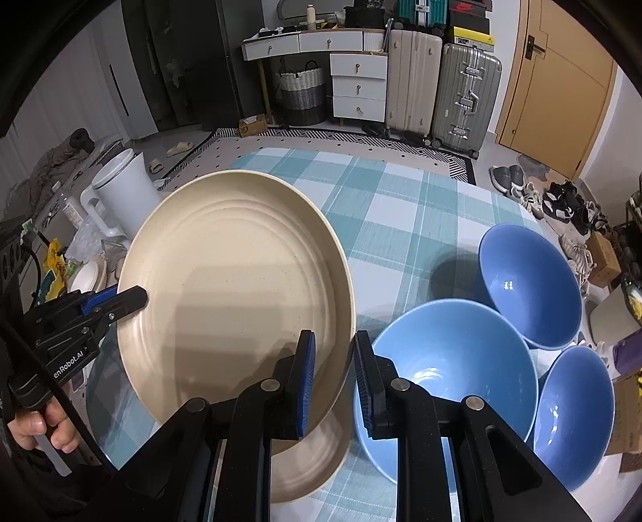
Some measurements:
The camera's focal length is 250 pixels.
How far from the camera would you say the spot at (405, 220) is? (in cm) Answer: about 40.5 cm
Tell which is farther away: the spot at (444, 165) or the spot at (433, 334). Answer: the spot at (444, 165)
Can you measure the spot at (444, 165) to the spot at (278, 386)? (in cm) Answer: about 166.2 cm
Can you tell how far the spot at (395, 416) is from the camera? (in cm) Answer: about 6.7 cm
